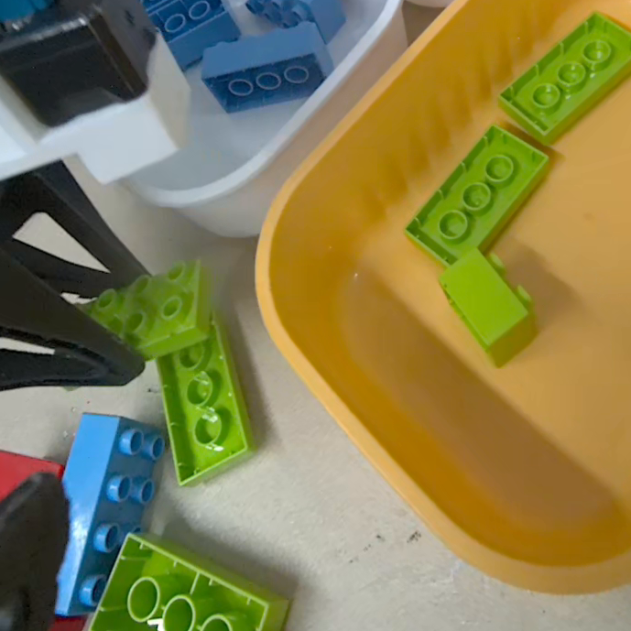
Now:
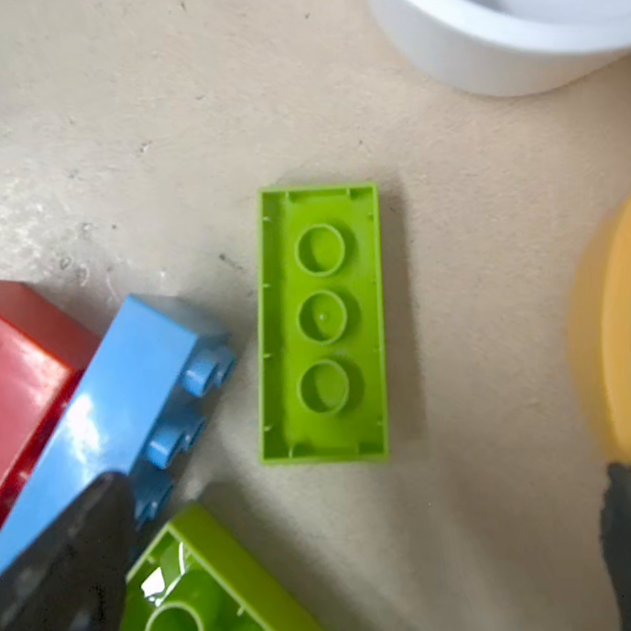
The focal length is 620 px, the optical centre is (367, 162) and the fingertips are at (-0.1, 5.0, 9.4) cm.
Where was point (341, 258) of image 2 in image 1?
[203, 354]
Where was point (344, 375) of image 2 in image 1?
[218, 418]
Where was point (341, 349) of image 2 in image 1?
[213, 404]
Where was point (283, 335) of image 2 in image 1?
[182, 411]
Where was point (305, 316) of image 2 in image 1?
[191, 394]
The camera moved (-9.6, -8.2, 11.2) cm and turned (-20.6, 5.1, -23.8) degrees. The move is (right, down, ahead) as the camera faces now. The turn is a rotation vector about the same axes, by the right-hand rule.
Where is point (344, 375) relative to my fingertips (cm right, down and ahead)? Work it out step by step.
Match in image 1: (218, 418)
Lens distortion: small
Without the rotation = (218, 418) rotated by (20.6, -5.1, 23.8) degrees = (126, 103)
Shift in y = 103 − 375 = -272 px
Pixels from centre = 103 − 162 = -59 px
Depth = (focal length × move down − pixels from centre × move ahead) / shift = (620 × (-8.2) − (-59) × 11.2) / (-272) = (-5084 − (-660.8)) / (-272) = -4423.2 / (-272) = 16.3 cm
Right of the camera ≈ -0.6 cm
Down from the camera ≈ 5.2 cm
From the fingertips = (right, down, depth) − fingertips = (-0.6, 5.2, 16.3) − (-0.1, 5.0, 9.4) = (-0.5, 0.2, 6.9) cm
Between the fingers? no
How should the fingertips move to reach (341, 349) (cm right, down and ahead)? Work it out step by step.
Match in image 1: (213, 404)
Lens distortion: small
Without the rotation = (213, 404) rotated by (20.6, -5.1, 23.8) degrees = (125, 89)
Shift in y = 89 − 349 = -260 px
Pixels from centre = 89 − 162 = -73 px
Depth = (focal length × move down − pixels from centre × move ahead) / shift = (620 × (-8.2) − (-73) × 11.2) / (-260) = (-5084 − (-817.6)) / (-260) = -4266.4 / (-260) = 16.4 cm
Right of the camera ≈ -0.7 cm
Down from the camera ≈ 4.6 cm
From the fingertips = (right, down, depth) − fingertips = (-0.7, 4.6, 16.4) − (-0.1, 5.0, 9.4) = (-0.6, -0.4, 7.0) cm
Between the fingers? no
